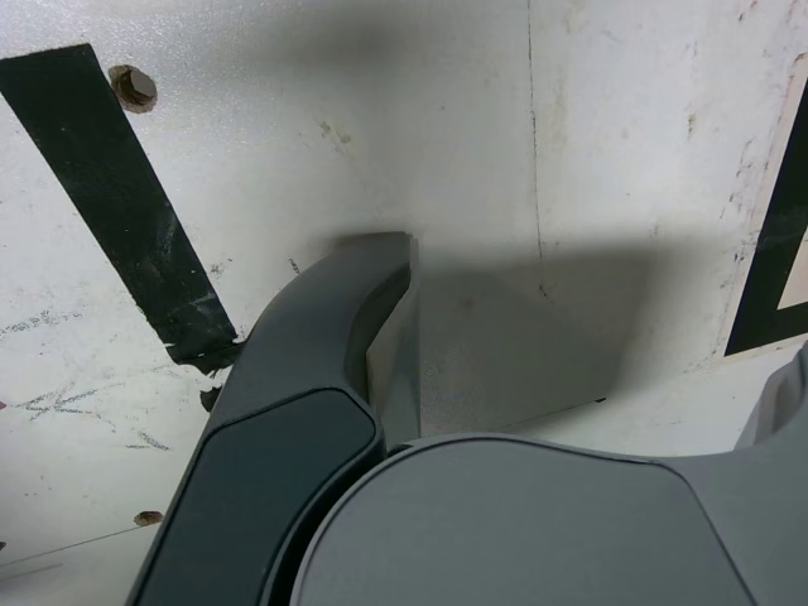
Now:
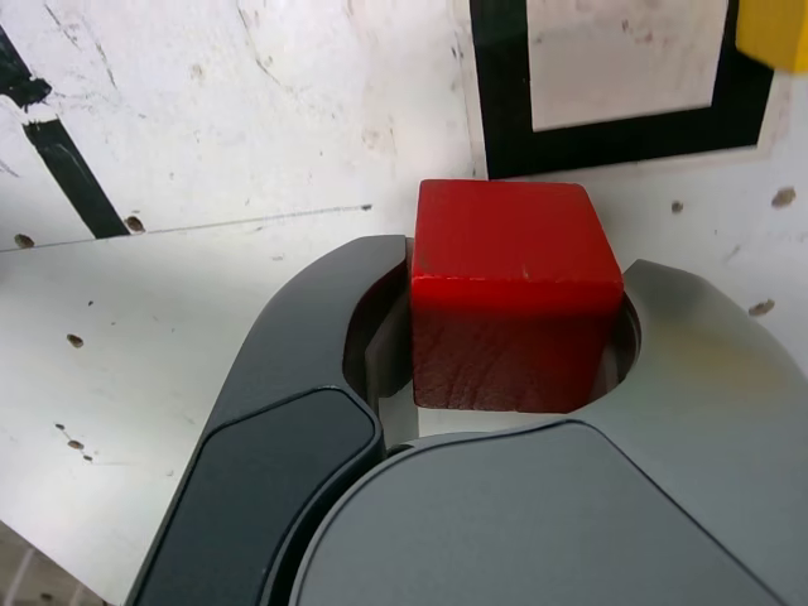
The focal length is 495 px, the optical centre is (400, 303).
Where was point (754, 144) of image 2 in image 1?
out of view
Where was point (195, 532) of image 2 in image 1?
on the gripper
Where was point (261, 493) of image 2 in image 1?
on the gripper
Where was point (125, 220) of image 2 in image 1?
hidden
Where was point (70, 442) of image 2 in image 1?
out of view
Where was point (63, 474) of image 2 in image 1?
out of view
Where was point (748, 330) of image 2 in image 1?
moved
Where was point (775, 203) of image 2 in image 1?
out of view
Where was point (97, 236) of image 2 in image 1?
hidden
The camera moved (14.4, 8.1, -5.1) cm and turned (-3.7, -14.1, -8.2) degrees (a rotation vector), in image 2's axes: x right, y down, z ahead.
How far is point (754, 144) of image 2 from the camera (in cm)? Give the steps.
Same point in image 1: out of view, so can't triangulate
Depth by eye ≈ 17.6 cm
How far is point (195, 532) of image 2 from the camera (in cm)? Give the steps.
Same point in image 1: it moves with the camera, so can't triangulate
Depth by eye ≈ 6.0 cm
